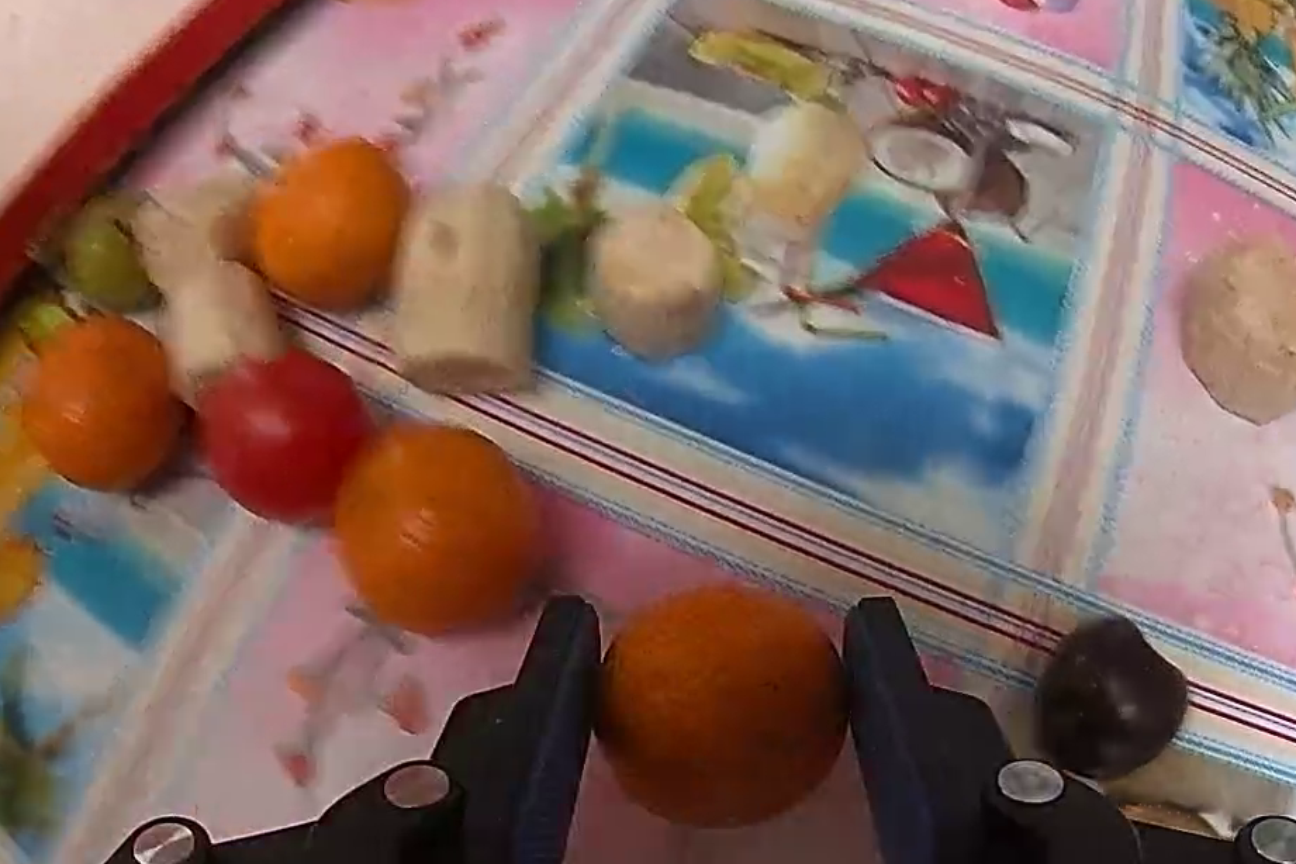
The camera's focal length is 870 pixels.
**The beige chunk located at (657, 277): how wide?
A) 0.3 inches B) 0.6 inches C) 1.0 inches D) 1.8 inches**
C) 1.0 inches

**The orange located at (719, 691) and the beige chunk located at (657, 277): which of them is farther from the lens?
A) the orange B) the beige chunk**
B) the beige chunk

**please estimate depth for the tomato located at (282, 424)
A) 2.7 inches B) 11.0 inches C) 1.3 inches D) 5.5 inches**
D) 5.5 inches

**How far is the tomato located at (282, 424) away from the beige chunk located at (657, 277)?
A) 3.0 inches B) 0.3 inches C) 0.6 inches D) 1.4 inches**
A) 3.0 inches

